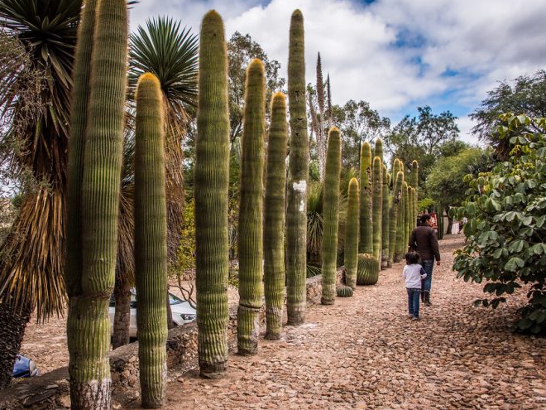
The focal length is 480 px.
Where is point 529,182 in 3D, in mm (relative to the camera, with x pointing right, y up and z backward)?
(3407, 297, -6459)

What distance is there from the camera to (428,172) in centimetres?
4037

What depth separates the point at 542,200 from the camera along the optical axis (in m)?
6.05

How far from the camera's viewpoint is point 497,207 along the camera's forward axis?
6.26 metres

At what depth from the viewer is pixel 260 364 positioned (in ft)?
21.6

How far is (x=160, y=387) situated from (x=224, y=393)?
2.62 ft

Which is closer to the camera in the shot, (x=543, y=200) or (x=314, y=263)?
(x=543, y=200)

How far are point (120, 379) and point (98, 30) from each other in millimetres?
3862

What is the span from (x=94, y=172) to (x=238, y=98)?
68.9 feet

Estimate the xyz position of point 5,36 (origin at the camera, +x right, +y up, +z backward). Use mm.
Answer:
(-2942, 1846, -5110)

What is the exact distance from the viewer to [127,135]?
286 inches

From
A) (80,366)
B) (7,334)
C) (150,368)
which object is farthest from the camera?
(7,334)

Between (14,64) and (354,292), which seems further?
(354,292)

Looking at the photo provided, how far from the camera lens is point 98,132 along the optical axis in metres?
4.23

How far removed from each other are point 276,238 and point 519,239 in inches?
139

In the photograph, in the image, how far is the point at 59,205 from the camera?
5.84m

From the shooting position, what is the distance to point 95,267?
4121 mm

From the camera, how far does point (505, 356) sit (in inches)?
238

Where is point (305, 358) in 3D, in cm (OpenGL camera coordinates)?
(47, -220, -687)

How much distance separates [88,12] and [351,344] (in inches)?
228

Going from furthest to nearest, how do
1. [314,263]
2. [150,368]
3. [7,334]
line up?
[314,263], [7,334], [150,368]

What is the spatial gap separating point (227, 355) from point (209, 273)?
1.11 m

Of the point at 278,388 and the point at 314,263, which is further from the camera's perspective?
the point at 314,263
